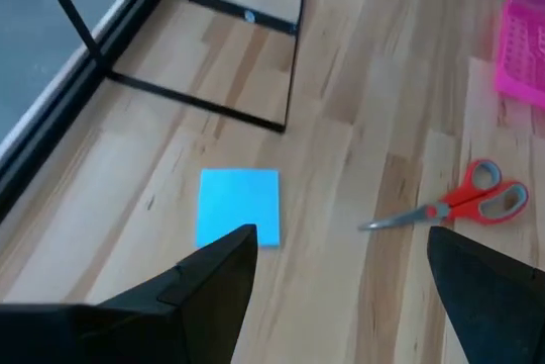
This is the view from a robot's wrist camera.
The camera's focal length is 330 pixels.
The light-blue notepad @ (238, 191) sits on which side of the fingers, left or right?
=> left
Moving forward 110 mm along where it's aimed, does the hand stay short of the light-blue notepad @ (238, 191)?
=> yep
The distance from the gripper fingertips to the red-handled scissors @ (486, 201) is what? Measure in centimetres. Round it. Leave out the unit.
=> 31
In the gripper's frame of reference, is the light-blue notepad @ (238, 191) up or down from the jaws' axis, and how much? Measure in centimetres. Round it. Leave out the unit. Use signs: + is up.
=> -6
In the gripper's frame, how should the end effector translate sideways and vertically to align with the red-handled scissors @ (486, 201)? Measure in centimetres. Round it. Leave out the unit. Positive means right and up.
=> 17, -9
